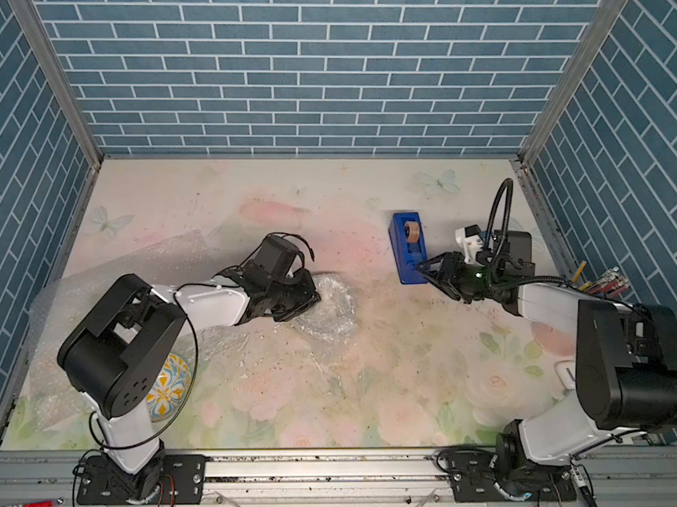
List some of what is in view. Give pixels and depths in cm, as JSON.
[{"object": "clear bubble wrap sheet", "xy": [50, 409], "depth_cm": 82.4}]
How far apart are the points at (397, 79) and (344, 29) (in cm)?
18.7
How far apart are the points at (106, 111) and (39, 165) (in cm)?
23.1
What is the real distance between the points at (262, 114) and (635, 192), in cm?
82.5
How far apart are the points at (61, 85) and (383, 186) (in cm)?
81.7
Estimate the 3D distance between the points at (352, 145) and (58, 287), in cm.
79.8
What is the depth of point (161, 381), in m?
0.846
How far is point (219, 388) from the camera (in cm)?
85.0
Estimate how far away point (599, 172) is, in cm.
99.0
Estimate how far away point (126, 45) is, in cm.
101.3
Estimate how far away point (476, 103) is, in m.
1.139
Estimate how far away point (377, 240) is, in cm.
106.9
